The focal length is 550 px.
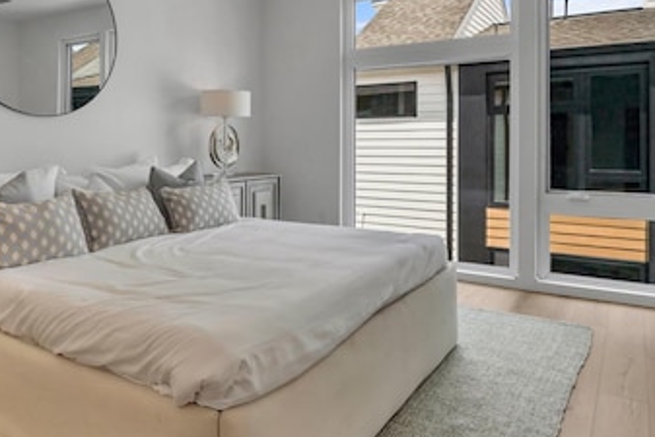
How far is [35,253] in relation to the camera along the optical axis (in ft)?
7.63

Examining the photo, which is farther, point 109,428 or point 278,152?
point 278,152

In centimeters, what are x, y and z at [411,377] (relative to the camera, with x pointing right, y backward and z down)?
(35, -242, 67)

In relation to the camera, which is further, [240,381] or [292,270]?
[292,270]

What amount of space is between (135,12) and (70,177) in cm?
140

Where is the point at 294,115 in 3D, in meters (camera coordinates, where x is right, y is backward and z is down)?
(-0.33, -5.07, -0.98)

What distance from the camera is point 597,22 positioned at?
394cm

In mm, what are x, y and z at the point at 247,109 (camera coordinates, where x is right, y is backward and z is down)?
(-663, -4358, -897)

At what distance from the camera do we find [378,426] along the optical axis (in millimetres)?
2113

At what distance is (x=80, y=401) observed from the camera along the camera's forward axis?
5.29 ft

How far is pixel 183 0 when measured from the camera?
4.18m

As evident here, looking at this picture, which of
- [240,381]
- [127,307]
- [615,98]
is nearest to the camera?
[240,381]

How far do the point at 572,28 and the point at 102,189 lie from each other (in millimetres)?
3446

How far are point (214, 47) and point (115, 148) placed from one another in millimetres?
1384

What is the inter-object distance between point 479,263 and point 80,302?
11.5ft

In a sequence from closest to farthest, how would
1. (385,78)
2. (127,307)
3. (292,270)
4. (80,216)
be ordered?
(127,307) → (292,270) → (80,216) → (385,78)

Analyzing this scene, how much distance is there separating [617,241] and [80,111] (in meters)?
3.83

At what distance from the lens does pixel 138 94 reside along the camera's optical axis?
3.86 metres

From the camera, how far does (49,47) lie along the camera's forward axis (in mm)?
3239

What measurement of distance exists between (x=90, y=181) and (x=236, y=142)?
6.07 ft

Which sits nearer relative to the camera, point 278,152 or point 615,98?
point 615,98

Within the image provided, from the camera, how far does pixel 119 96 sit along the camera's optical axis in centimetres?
371

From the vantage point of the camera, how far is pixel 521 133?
4.16 m
